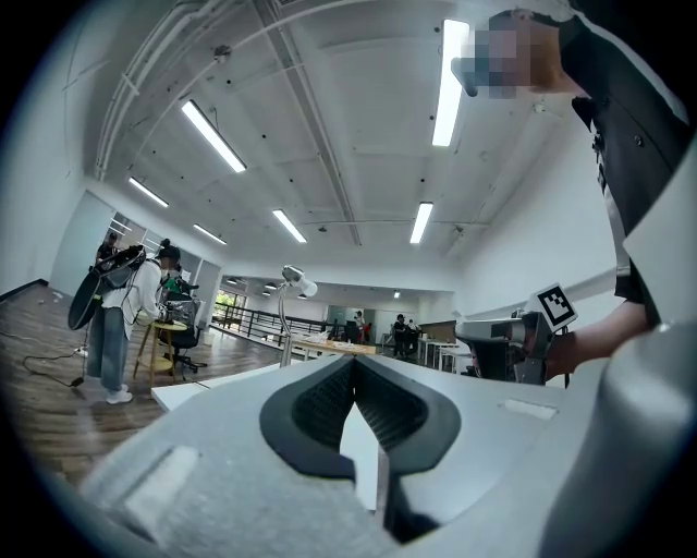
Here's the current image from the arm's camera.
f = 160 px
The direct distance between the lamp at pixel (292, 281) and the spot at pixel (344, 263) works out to 4.32 meters.
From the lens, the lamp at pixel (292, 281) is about 0.50 meters away.
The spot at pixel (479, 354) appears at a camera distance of 0.20 meters.
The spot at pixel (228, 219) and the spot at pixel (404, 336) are 7.03 meters apart.
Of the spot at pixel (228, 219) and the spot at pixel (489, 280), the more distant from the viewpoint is the spot at pixel (228, 219).
